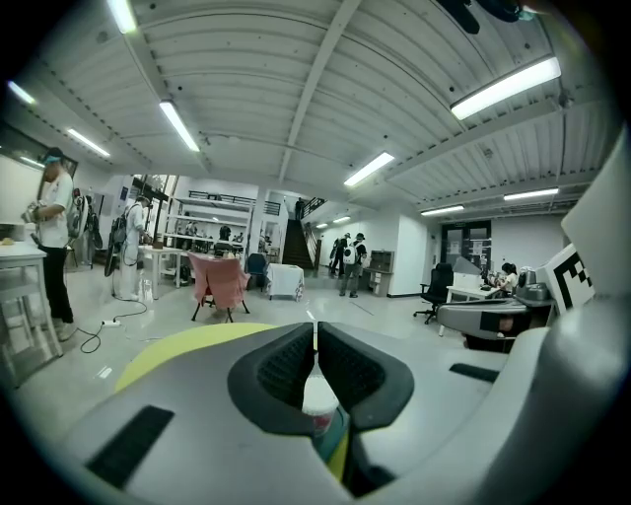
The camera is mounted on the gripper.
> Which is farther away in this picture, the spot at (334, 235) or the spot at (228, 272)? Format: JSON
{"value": "spot at (334, 235)"}
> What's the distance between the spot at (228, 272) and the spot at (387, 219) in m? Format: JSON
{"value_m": 4.66}
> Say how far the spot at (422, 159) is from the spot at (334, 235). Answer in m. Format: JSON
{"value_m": 4.18}
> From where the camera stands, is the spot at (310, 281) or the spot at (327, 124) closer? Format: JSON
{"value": "spot at (327, 124)"}
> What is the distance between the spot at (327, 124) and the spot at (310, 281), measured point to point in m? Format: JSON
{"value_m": 3.89}
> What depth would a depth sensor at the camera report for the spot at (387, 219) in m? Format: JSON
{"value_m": 4.54}
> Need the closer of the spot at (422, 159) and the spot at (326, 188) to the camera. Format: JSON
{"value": "spot at (422, 159)"}
